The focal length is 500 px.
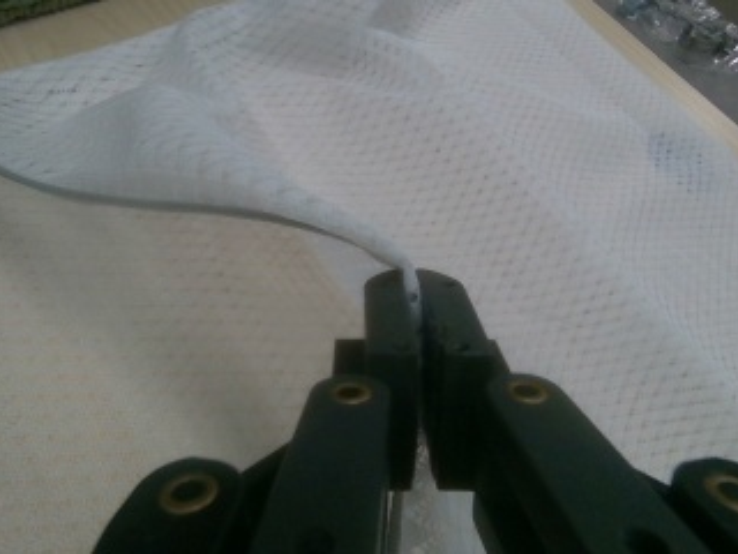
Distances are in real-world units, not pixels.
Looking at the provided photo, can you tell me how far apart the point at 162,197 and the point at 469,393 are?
13.1cm

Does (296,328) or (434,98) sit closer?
(296,328)

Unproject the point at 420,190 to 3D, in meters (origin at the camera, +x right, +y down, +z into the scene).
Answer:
(0.024, -0.039, 0.229)

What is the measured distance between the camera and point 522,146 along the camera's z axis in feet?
0.865

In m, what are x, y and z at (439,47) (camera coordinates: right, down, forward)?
(0.041, -0.132, 0.289)

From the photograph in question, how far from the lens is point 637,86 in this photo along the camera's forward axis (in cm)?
32.7

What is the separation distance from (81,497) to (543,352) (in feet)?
0.566

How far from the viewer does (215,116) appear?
214mm

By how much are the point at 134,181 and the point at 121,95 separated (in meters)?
0.050

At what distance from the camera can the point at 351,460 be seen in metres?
0.057

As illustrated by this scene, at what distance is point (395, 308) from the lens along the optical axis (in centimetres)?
9.2

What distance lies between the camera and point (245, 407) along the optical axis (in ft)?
0.547

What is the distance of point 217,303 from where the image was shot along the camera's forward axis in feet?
0.595

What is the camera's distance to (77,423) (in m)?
0.151

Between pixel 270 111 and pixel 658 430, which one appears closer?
pixel 658 430

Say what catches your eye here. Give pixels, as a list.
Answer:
- mesh [614, 208]

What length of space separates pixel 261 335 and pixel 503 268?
109mm
